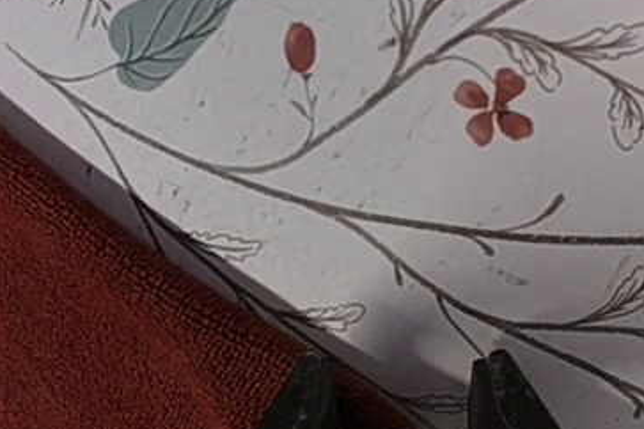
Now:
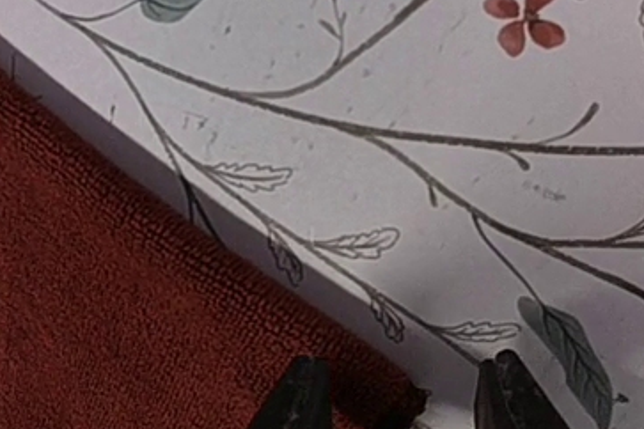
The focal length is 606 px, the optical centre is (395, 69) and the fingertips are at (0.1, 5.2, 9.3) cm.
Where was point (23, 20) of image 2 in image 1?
[3, 73]
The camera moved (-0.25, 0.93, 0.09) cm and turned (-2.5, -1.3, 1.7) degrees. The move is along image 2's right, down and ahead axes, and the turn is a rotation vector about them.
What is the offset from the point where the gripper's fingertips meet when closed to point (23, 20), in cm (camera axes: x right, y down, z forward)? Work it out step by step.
Same point in image 1: (3, 73)
Lens distortion: too large to triangulate
Estimated depth: about 11.8 cm
Right of the camera: about -8.3 cm
Down from the camera: about -1.1 cm
From the fingertips = (right, down, depth) - fingertips = (-8.3, -1.1, 11.8) - (0.1, 5.2, 9.3) = (-8.4, -6.3, 2.5) cm
Between the fingers? no
